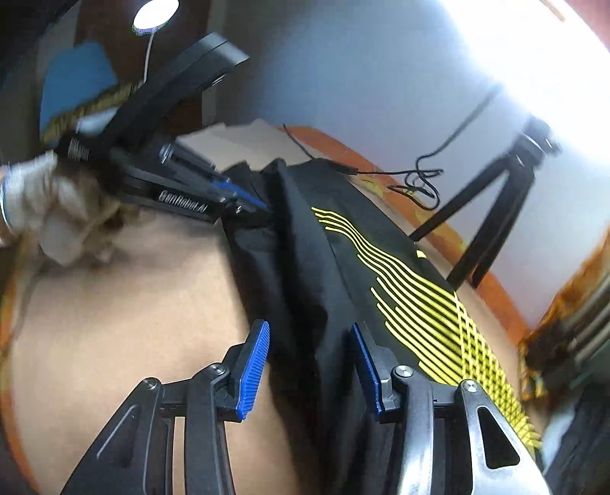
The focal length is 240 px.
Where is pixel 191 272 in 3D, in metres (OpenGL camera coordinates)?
(-0.090, -0.010, -0.172)

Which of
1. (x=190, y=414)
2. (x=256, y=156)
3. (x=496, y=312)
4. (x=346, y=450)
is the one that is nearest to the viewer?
(x=190, y=414)

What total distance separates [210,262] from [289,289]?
74 mm

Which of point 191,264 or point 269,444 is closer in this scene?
point 269,444

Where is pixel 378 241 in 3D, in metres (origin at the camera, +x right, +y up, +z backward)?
(0.075, 0.019, -0.234)

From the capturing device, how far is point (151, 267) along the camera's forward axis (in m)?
0.167

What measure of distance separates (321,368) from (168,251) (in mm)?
157

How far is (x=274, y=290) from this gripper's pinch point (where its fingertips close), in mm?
41

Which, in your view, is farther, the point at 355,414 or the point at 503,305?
the point at 503,305

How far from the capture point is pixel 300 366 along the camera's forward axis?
0.423 feet

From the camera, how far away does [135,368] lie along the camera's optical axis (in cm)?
11.6

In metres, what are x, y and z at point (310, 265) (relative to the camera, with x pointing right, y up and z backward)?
(0.003, -0.003, -0.148)

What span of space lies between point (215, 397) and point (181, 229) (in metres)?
0.177

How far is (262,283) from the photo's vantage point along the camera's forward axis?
0.537 ft

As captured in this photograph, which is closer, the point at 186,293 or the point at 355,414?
the point at 355,414

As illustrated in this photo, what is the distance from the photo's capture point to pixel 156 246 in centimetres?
18.2

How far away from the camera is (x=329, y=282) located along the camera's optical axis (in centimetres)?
14.2

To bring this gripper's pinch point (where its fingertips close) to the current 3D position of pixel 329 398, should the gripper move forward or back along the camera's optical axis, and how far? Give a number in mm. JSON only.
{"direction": "back", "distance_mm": 25}

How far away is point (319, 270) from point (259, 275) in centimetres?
4.6

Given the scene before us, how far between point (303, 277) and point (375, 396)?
0.290ft

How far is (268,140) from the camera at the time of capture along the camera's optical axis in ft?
1.403

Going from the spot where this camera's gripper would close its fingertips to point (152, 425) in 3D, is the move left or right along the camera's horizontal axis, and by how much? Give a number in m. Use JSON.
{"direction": "left", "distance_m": 0.046}

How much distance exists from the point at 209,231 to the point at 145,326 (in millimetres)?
104

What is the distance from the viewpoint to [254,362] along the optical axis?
0.277ft

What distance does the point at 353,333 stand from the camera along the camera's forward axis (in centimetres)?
11.0

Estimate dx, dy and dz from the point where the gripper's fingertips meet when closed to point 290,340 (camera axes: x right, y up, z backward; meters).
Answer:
(-0.010, -0.013, -0.008)

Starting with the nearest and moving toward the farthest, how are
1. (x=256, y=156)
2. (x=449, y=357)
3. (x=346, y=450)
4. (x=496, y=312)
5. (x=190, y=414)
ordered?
1. (x=190, y=414)
2. (x=346, y=450)
3. (x=449, y=357)
4. (x=496, y=312)
5. (x=256, y=156)
